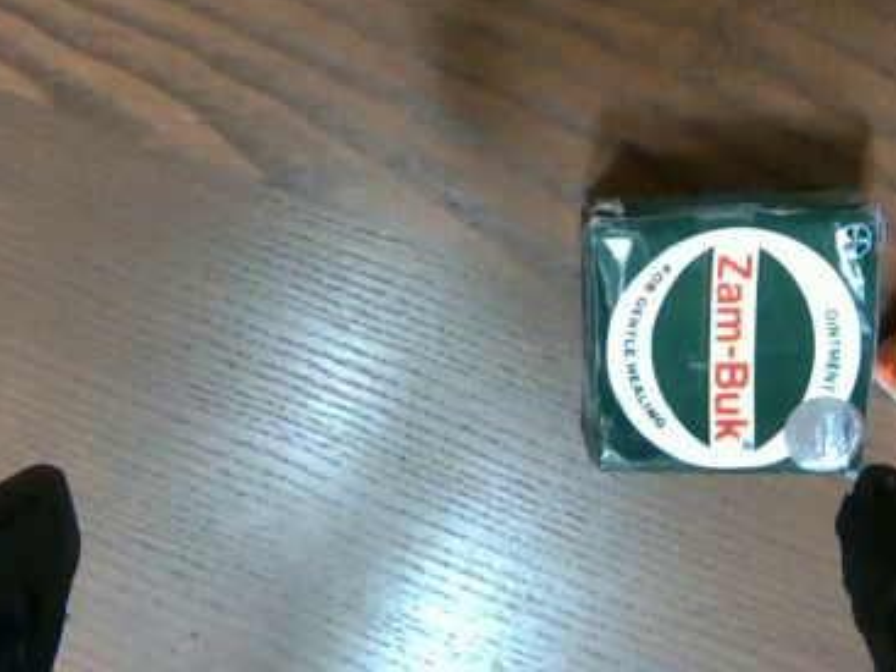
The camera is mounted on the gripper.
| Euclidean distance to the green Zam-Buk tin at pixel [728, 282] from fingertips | 0.10 m |
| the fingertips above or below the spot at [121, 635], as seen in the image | above |
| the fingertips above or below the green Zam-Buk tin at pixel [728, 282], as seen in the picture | below |
